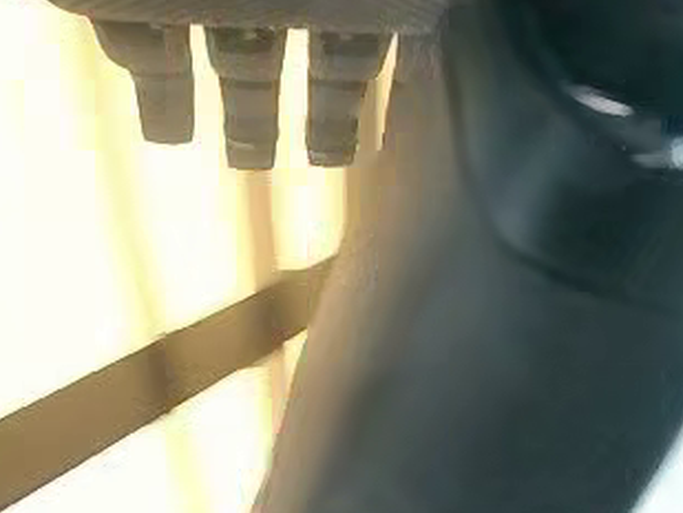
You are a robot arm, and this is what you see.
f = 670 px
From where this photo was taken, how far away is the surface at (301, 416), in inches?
about 3.0 inches

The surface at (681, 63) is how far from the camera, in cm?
about 4.5 centimeters

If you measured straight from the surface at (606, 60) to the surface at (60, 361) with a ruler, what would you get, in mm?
about 796 millimeters

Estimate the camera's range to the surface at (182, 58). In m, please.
about 0.118 meters

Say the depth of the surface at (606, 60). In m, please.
about 0.045 meters

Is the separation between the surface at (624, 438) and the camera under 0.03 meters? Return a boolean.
false

